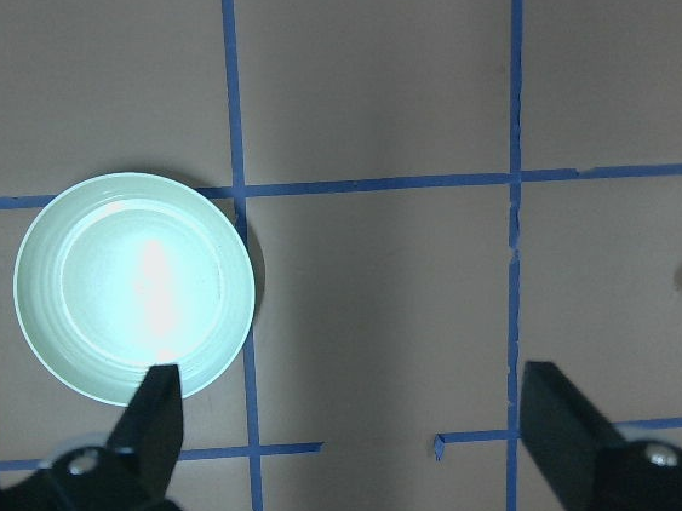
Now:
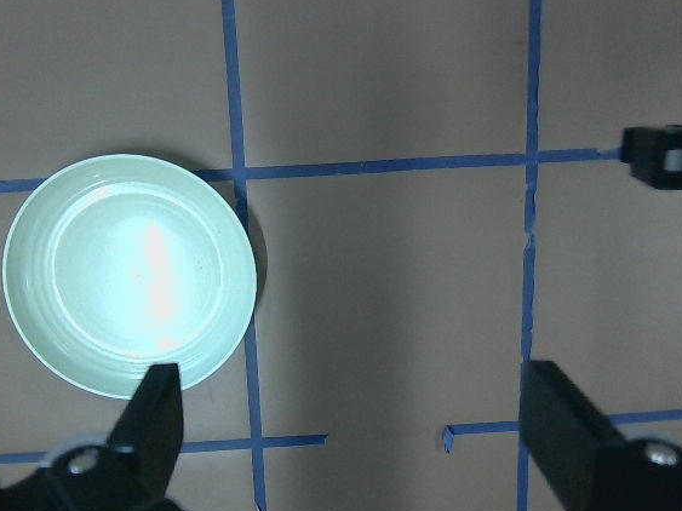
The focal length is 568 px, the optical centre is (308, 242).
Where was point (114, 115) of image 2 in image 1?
[121, 136]
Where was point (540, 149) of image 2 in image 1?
[523, 169]
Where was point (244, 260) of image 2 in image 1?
[243, 274]
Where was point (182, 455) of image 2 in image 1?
[182, 462]
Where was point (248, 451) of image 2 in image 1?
[246, 458]
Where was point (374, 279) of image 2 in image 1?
[368, 292]
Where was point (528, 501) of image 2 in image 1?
[517, 509]
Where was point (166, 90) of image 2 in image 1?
[171, 112]
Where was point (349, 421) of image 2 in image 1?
[343, 430]
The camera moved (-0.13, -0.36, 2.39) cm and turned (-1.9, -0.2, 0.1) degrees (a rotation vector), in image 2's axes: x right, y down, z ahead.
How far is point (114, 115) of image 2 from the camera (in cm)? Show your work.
In image 1: (121, 136)
Lens distortion: small
Corrected for the turn = (121, 136) rotated by (1.9, 0.2, -0.1) degrees = (122, 117)
Disparity in x = 122 - 114 = 8 px, too small to triangulate
Depth ≈ 44.3 cm
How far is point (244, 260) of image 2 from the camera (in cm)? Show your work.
In image 1: (243, 274)
Lens distortion: small
Corrected for the turn = (243, 274) rotated by (1.9, 0.2, -0.1) degrees = (245, 255)
Disparity in y = 255 - 260 = -5 px, too small to triangulate
Depth ≈ 45.1 cm
